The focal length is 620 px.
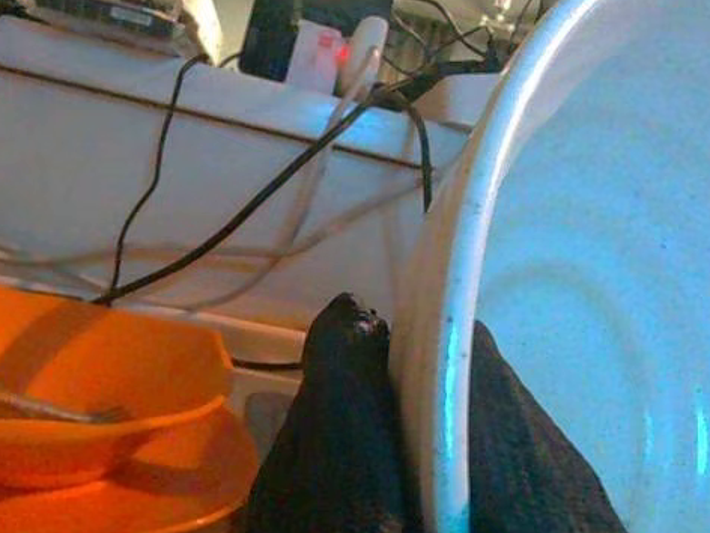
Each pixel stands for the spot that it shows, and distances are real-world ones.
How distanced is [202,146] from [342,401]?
1.542ft

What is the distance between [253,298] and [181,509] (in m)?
0.27

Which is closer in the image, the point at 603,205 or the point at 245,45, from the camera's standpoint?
the point at 603,205

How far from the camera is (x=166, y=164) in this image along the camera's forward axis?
0.50m

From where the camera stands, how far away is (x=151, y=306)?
0.53 meters

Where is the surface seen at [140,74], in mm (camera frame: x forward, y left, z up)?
(479, 171, 151)

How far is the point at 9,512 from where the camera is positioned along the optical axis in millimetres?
270

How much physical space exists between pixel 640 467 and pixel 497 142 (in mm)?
123

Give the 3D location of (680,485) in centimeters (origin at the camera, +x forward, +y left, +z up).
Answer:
(15.1, -8.3, -5.6)

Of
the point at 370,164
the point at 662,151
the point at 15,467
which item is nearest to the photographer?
the point at 662,151

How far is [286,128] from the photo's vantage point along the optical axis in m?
0.50

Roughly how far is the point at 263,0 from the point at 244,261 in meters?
0.24

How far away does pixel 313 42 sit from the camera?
568mm

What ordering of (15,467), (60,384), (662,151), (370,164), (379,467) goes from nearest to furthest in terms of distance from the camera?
1. (379,467)
2. (662,151)
3. (15,467)
4. (60,384)
5. (370,164)

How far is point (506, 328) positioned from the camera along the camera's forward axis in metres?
0.13

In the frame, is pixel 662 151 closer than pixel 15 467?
Yes

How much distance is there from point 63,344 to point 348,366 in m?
0.37

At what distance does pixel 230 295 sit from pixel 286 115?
167mm

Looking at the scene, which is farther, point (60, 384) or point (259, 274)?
point (259, 274)

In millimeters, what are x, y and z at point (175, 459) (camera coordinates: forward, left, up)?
(345, 107, -115)

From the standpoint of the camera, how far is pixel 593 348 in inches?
5.83

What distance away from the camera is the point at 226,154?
0.51 meters

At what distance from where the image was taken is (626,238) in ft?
0.48
